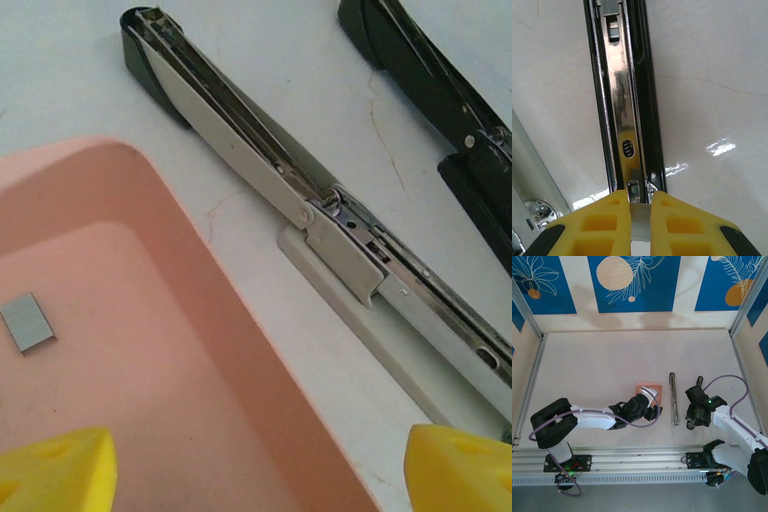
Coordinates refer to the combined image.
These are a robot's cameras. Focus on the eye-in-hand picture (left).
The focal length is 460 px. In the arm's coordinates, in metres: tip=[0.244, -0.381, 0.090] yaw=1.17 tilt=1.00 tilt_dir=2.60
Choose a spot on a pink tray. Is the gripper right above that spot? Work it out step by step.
Pink tray: at (171, 245)
Where the gripper would land: (219, 489)
Gap right in the image ≈ -0.023 m
Gap up in the image ≈ 0.079 m
Image right, in the arm's axes = (cos(yaw), sin(yaw)) = (cos(1.17), sin(1.17)) = (0.390, 0.921)
Image up, in the arm's axes = (-sin(yaw), cos(yaw)) = (-0.921, 0.390)
Move = gap right × image right + gap up × image up = -0.023 × (0.390, 0.921) + 0.079 × (-0.921, 0.390) = (-0.082, 0.010) m
Target = tip + move = (0.244, -0.381) + (-0.082, 0.010) = (0.162, -0.371) m
Distance to move = √((-0.082)² + 0.010²) = 0.083 m
Lined up (within 0.02 m)? 0.083 ≥ 0.02, so no
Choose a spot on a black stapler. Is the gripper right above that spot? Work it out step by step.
Black stapler: at (497, 186)
Where the gripper would land: (219, 489)
Gap right in the image ≈ 0.129 m
Gap up in the image ≈ 0.133 m
Image right, in the arm's axes = (cos(yaw), sin(yaw)) = (cos(1.17), sin(1.17)) = (0.390, 0.921)
Image up, in the arm's axes = (-sin(yaw), cos(yaw)) = (-0.921, 0.390)
Move = gap right × image right + gap up × image up = 0.129 × (0.390, 0.921) + 0.133 × (-0.921, 0.390) = (-0.072, 0.171) m
Target = tip + move = (0.244, -0.381) + (-0.072, 0.171) = (0.172, -0.210) m
Distance to move = √((-0.072)² + 0.171²) = 0.186 m
Lined up (within 0.02 m)? 0.186 ≥ 0.02, so no
